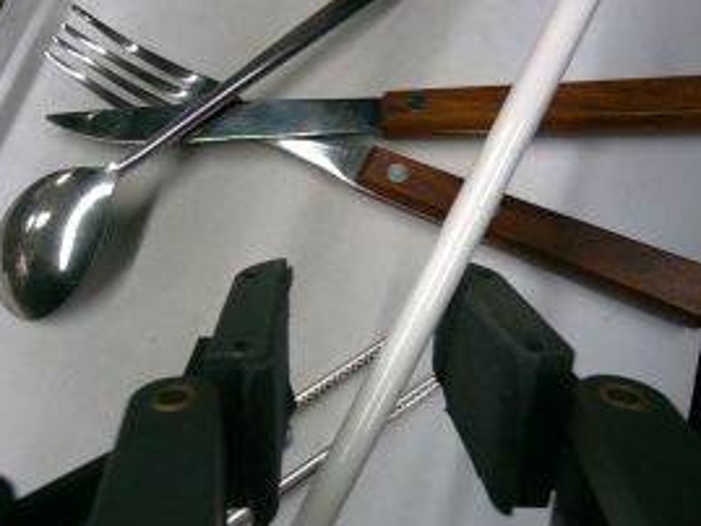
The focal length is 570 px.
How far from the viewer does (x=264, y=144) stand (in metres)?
0.18

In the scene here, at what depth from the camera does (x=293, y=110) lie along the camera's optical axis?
0.17 m

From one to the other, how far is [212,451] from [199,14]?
175 millimetres

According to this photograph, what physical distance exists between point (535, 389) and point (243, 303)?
0.144 ft

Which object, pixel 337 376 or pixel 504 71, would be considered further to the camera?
pixel 504 71

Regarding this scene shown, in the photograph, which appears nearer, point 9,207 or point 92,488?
point 92,488

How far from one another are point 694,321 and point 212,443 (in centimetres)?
13.4

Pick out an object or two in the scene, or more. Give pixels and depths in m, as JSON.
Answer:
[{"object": "spoon", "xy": [45, 238], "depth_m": 0.163}, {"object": "white stick", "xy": [496, 160], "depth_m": 0.083}, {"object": "fork", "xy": [123, 63], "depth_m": 0.182}]

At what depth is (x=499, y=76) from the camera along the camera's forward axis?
0.588 ft

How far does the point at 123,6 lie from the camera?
196 mm

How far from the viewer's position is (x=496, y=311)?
0.08 m

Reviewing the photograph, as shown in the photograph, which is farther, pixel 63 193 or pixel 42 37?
pixel 42 37

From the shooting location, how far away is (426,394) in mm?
152

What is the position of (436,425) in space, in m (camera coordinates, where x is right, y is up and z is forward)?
(0.022, -0.043, 0.150)

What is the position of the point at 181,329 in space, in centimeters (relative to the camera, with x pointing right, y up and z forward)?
(-4.9, -1.9, 16.1)

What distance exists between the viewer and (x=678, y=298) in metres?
0.15

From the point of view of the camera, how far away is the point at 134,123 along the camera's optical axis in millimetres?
173

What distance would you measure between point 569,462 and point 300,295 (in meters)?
0.10
